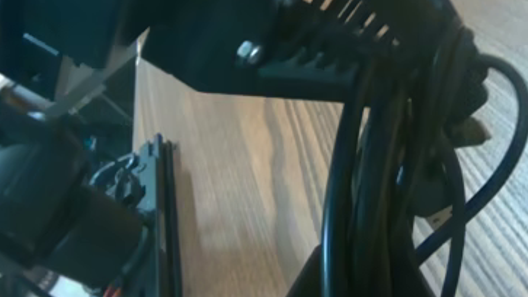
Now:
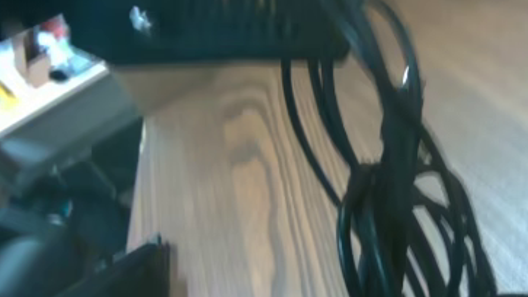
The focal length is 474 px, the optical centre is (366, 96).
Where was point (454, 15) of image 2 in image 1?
out of view
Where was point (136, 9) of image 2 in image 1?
moved
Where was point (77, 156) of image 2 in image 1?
[92, 94]
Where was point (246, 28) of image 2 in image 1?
moved
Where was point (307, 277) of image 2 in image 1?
[306, 151]
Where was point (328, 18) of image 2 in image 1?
moved
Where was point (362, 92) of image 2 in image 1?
out of view
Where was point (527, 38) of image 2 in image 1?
out of view
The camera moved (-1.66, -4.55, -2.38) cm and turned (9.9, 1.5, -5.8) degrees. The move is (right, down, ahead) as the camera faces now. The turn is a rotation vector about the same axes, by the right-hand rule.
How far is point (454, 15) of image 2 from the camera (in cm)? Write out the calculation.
In image 1: out of view, so can't triangulate
Depth ≈ 62.0 cm
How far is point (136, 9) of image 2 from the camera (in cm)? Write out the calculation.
In image 1: it moved, so can't triangulate
Depth ≈ 13.8 cm
